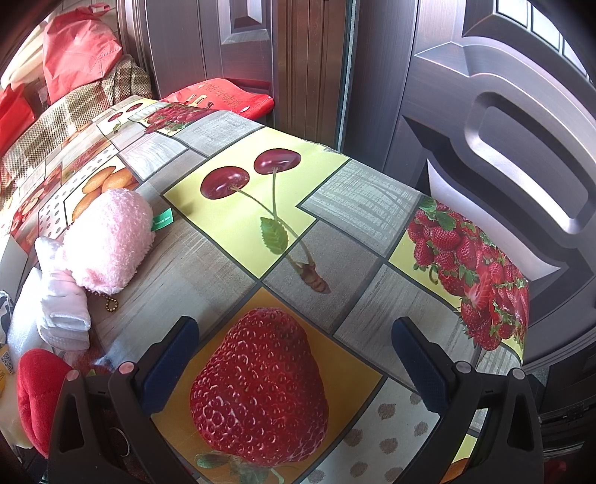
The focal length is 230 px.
[request] Work out how much farther the spot at (x=282, y=232) lies from the camera than the spot at (x=222, y=396) does.
[reply] Around 50 mm
[request] Find the real distance, not the image one, between the spot at (x=222, y=396) and the spot at (x=137, y=338).
[reply] Around 60 mm
[request] Compute the depth of the spot at (x=199, y=358) in camera coordinates.
[reply] Around 100 mm
